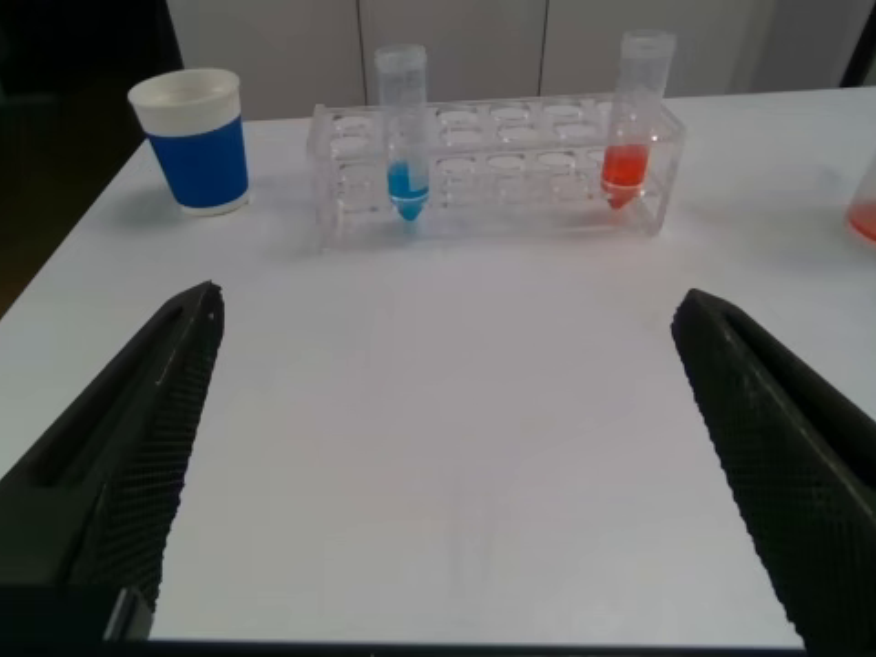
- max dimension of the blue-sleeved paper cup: 4 in
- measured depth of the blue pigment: 16 in
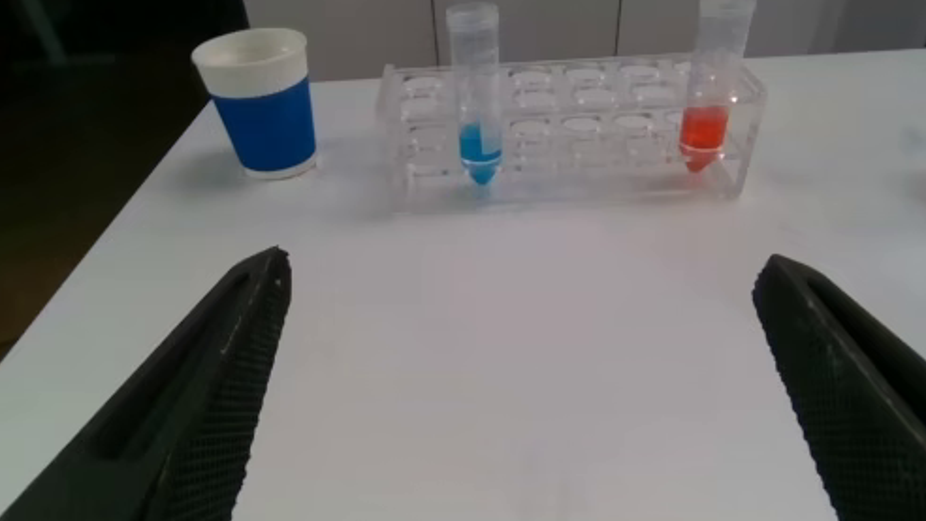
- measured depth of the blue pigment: 16 in
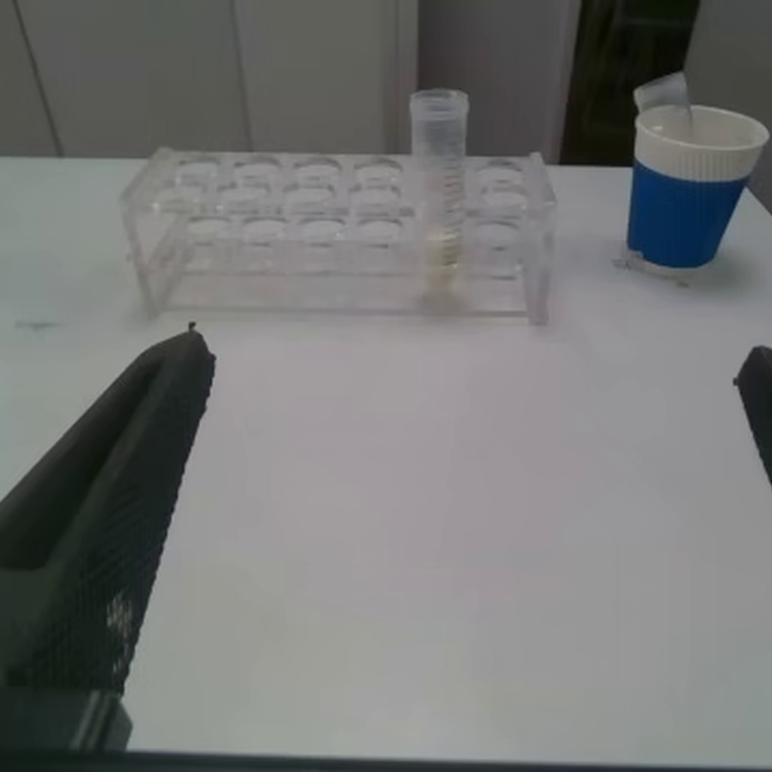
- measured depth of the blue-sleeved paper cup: 16 in
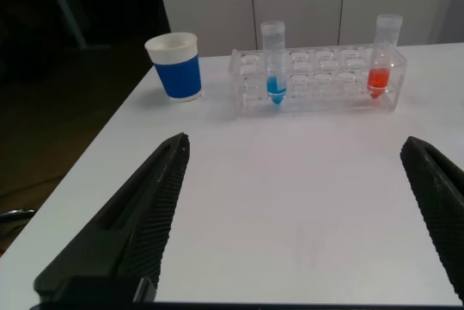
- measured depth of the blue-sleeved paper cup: 16 in
